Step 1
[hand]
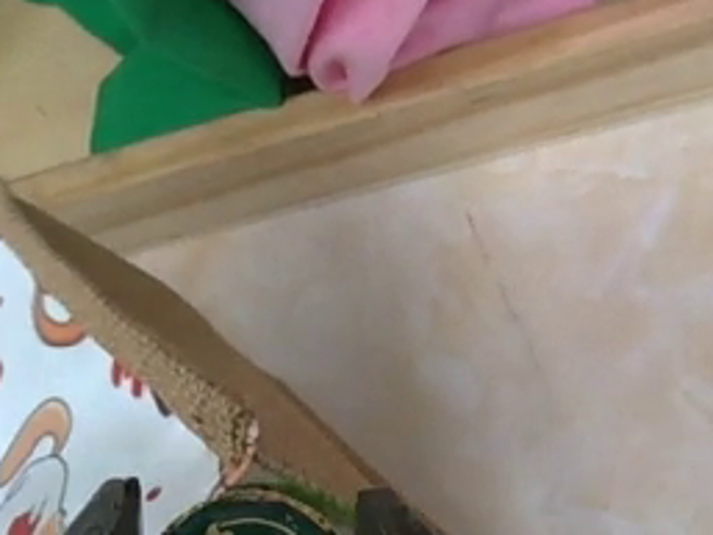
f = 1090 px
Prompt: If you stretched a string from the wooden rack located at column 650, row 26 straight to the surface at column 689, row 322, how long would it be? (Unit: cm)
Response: Roughly 9.4 cm in a straight line.

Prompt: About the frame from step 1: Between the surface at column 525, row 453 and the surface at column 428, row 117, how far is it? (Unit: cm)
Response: Roughly 11.5 cm.

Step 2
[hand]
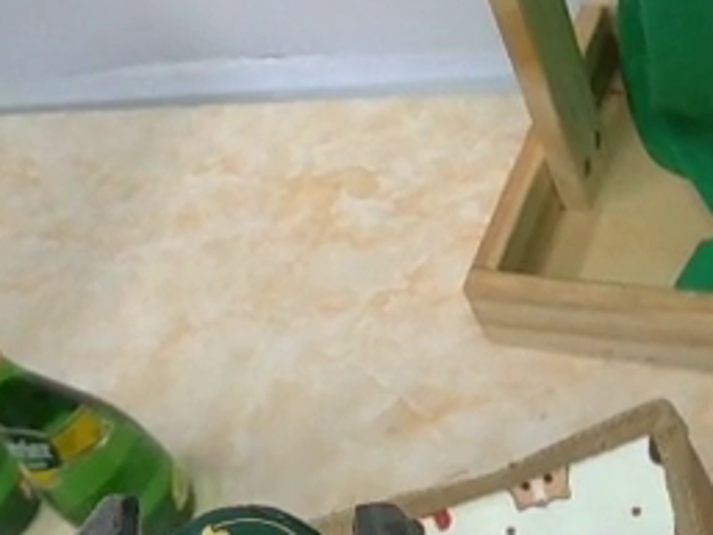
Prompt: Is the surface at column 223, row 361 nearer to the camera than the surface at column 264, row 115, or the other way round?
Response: The surface at column 223, row 361 is closer.

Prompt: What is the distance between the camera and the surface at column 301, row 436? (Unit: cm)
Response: Depth: 63.8 cm.

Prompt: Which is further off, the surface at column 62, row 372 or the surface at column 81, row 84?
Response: That's the surface at column 81, row 84.

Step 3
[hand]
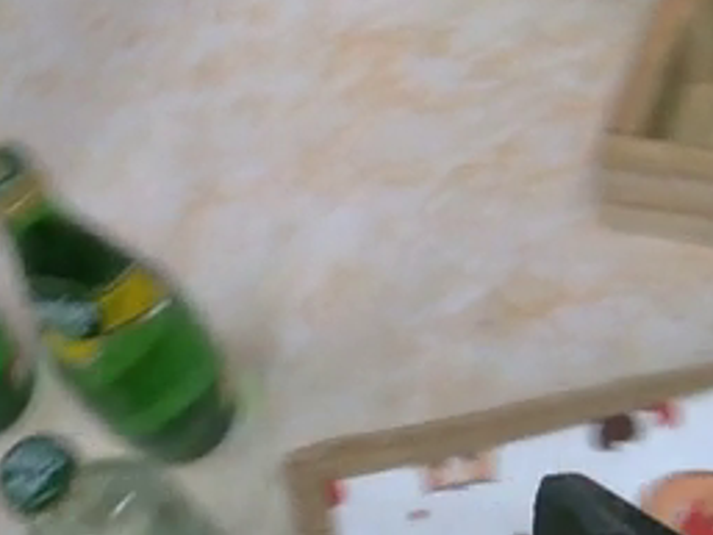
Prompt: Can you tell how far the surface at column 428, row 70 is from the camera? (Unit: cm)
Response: About 64.1 cm from the camera.

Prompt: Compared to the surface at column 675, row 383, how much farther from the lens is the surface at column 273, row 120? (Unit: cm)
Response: The gap is 30.5 cm.

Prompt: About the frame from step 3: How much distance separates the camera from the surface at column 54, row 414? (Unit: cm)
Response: Its depth is about 55.5 cm.

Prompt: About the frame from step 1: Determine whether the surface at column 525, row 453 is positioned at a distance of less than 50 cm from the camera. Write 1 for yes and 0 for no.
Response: 1

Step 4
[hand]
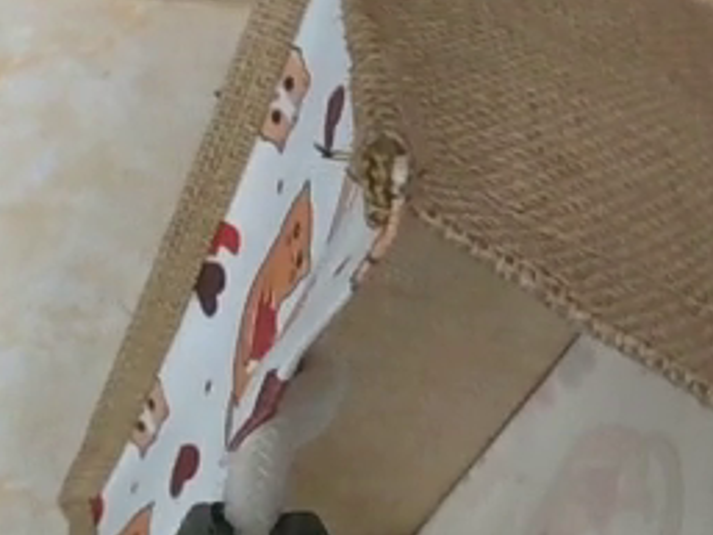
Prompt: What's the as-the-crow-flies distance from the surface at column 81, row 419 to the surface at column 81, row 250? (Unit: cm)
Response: They're about 7.9 cm apart.

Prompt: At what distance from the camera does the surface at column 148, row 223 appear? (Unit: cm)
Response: Depth: 50.5 cm.

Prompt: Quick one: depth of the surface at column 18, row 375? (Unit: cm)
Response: 49.2 cm from the camera.

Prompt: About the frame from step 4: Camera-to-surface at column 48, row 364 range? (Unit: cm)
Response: Depth: 49.2 cm.

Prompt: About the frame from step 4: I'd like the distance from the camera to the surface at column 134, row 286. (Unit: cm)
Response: The depth is 49.9 cm.

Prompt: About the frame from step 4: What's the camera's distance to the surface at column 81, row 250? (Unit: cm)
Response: It's roughly 50.4 cm from the lens.

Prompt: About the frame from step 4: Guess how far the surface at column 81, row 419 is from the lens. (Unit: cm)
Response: It's roughly 48.4 cm from the lens.

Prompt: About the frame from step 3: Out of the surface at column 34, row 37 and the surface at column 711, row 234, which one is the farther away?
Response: My answer is the surface at column 34, row 37.

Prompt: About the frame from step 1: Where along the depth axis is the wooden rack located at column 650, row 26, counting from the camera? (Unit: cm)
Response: Estimated at 34.2 cm.

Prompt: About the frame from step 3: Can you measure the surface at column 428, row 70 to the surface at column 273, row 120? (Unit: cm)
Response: Estimated: 9.5 cm.

